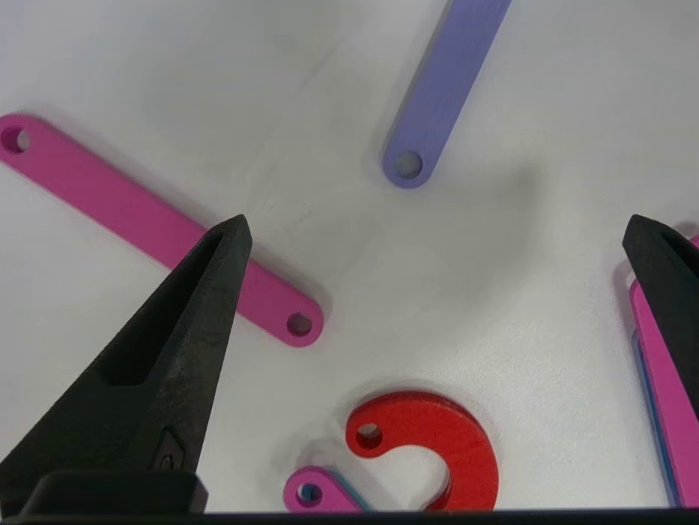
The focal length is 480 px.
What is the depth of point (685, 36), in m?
0.173
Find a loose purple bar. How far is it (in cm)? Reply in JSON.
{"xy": [444, 83], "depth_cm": 16.5}
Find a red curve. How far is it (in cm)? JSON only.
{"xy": [452, 439], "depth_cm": 18.1}
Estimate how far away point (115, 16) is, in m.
0.165
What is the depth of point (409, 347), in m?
0.182
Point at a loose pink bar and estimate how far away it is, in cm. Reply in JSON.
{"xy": [152, 226], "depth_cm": 16.6}
